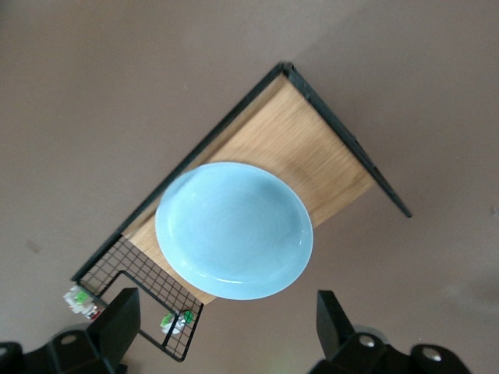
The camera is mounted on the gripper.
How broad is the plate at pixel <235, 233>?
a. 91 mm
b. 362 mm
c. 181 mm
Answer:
c.
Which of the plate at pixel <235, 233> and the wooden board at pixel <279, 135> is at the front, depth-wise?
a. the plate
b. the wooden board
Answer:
b.
